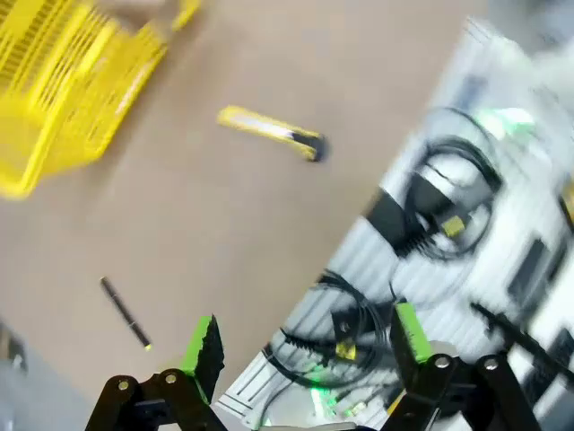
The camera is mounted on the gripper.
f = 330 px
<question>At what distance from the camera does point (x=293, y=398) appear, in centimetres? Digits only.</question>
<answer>59.9</answer>
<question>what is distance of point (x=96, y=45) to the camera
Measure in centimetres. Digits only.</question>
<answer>22.2</answer>
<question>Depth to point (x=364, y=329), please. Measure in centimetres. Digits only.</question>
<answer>58.8</answer>
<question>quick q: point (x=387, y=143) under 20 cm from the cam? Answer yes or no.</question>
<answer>No.</answer>
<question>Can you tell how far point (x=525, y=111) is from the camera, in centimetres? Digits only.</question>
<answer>49.7</answer>
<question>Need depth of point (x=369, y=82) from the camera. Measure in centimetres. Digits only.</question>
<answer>40.9</answer>
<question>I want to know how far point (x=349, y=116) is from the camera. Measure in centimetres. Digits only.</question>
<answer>41.5</answer>
